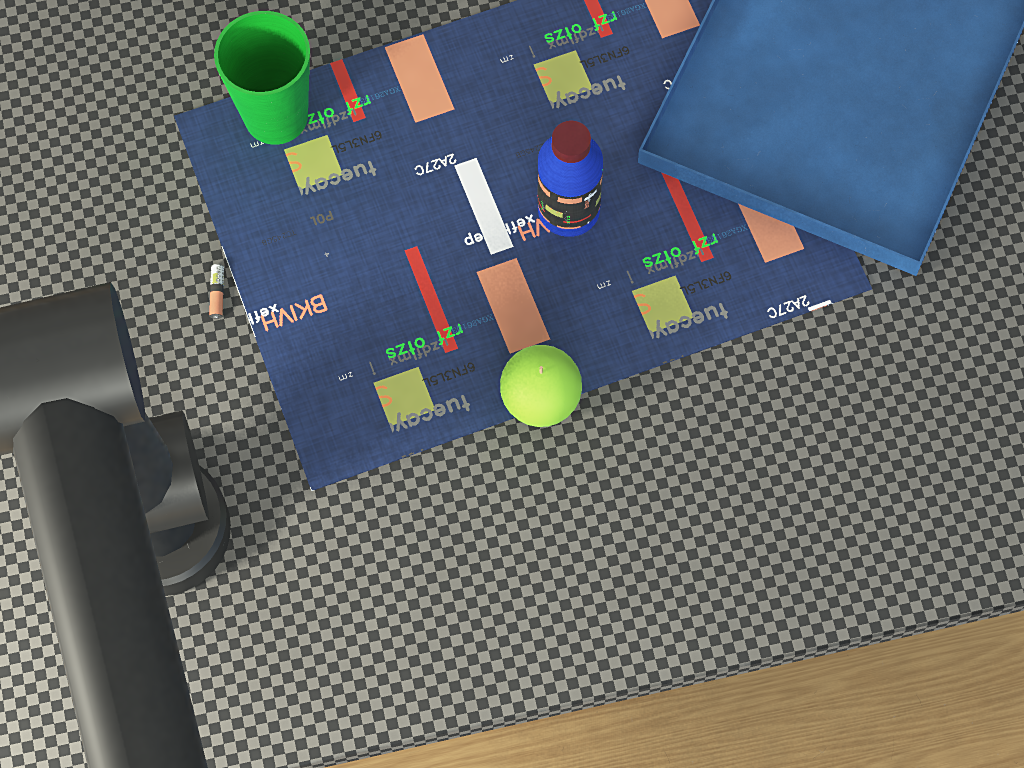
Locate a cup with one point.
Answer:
(265, 66)

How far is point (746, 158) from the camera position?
1890mm

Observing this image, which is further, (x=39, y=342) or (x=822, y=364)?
(x=822, y=364)

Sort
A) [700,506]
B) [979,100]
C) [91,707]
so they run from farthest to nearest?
[979,100] → [700,506] → [91,707]

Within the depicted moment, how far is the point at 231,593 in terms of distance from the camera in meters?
1.767

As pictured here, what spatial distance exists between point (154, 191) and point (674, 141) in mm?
431

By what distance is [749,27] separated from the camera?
1.933 meters

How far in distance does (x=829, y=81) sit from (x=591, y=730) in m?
0.898

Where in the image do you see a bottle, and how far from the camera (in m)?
(569, 180), 1.781 m

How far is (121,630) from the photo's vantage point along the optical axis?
1.246 m

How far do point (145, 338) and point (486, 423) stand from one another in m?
0.284

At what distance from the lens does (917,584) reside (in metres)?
1.765

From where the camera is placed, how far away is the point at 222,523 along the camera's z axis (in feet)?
5.748

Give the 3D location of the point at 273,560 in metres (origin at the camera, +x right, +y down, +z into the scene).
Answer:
(-0.185, 0.137, 1.776)

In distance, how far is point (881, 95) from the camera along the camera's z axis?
6.265ft

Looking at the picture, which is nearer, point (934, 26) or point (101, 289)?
point (101, 289)

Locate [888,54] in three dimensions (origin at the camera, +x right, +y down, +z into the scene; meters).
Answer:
(0.316, -0.276, 1.923)

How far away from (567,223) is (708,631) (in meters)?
0.348

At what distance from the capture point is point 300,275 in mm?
1859
